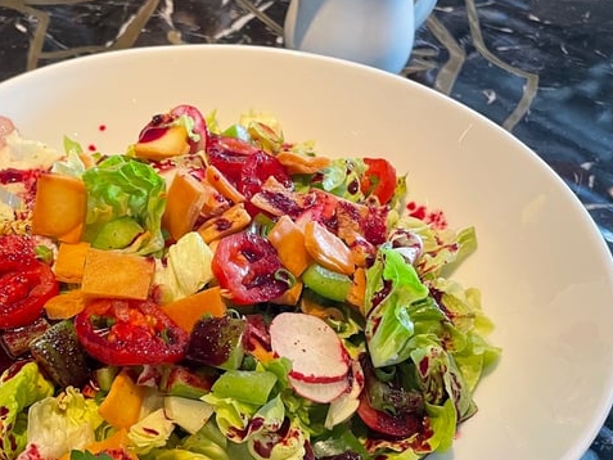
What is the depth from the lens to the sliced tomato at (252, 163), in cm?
38.8
